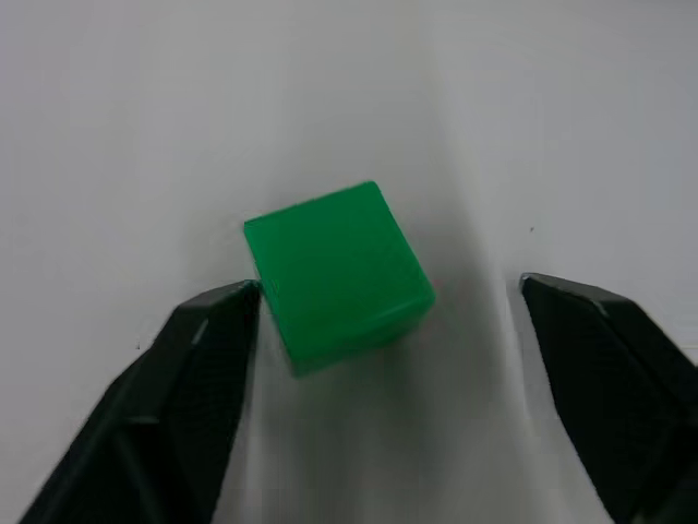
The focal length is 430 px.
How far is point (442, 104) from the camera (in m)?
0.143
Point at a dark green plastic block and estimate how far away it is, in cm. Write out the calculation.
Position in the image: (345, 284)
Endpoints: (268, 300), (409, 249)
Apparent size = √((409 − 268)² + (300 − 249)²) = 150 px
Actual size ≈ 3.1 cm
Depth = focal length × actual size / apparent size = 430 × 3.1 / 150 = 8.9 cm
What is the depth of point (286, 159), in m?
0.129
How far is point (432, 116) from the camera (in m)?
0.140
